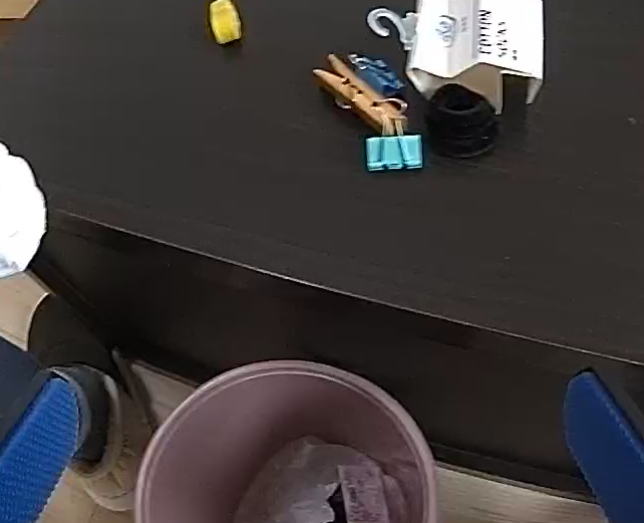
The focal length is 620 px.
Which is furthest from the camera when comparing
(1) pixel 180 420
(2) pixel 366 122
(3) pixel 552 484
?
(3) pixel 552 484

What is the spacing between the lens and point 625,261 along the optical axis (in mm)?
254

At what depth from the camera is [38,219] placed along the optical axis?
160 millimetres

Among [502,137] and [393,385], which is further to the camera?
[393,385]

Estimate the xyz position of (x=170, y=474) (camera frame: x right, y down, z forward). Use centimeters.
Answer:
(-11.4, 16.2, 43.9)

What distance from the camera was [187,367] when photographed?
638mm

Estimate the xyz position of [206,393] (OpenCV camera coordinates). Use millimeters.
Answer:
(-83, 96, 436)

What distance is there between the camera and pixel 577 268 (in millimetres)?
257

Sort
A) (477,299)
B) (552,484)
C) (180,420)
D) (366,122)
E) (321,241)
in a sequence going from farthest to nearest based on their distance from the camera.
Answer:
(552,484) > (180,420) > (366,122) > (321,241) > (477,299)

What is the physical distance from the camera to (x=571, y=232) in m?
0.27

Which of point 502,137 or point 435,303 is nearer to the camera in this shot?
point 435,303

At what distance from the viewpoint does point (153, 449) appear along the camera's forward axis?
16.51 inches

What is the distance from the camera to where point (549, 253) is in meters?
0.26

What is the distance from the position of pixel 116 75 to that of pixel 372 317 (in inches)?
8.85

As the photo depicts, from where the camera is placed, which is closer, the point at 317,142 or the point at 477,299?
the point at 477,299

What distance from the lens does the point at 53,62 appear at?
1.249ft

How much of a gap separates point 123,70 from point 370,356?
244 millimetres

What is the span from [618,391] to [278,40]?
0.31m

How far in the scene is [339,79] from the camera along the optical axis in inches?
12.31

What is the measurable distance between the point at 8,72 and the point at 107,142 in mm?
131

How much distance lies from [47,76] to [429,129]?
0.26 metres

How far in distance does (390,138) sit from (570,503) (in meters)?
0.45

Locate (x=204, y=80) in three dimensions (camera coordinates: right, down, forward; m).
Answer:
(-0.069, -0.105, 0.347)
